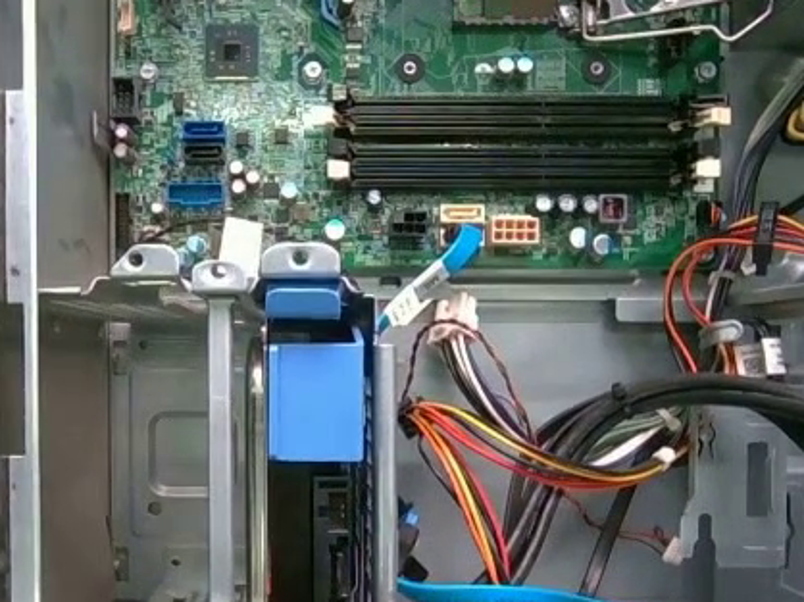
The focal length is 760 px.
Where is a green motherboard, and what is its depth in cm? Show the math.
Pixel: (354, 74)
Opposite edges: (114, 86), (718, 86)
Size in the image = 718 - 114 = 604 px
True size ≈ 24.3 cm
Distance from the camera = focal length * true size / size in the image = 760 * 24.3 / 604 = 30.6 cm
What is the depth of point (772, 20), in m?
0.29
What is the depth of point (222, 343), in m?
0.17
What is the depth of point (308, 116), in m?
0.31
